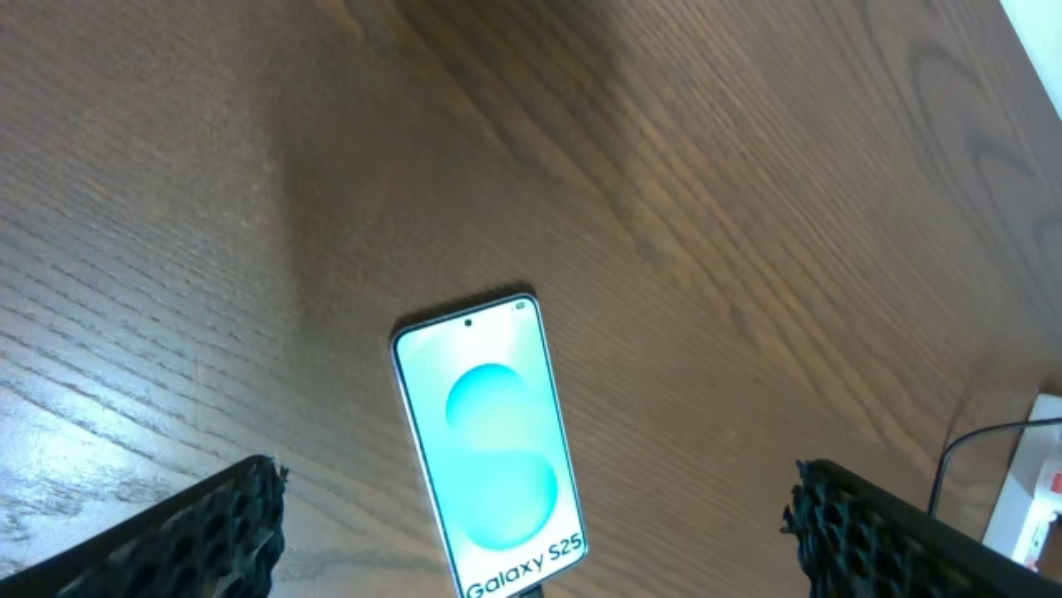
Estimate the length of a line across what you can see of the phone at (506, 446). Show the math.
Real size ≈ 6.9 cm
Opposite edges: (423, 469), (563, 431)
Size in pixels = √((563 − 423)² + (469 − 431)²) = 145 px
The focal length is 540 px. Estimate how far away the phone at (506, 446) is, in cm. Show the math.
Distance = focal length × real size ÷ size in pixels = 540 × 6.9 ÷ 145 = 25.7 cm
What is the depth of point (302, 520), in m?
0.224
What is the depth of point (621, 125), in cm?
27.6
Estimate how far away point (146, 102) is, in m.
0.186
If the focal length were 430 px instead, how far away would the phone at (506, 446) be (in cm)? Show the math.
Distance = focal length × real size ÷ size in pixels = 430 × 6.9 ÷ 145 = 20.5 cm
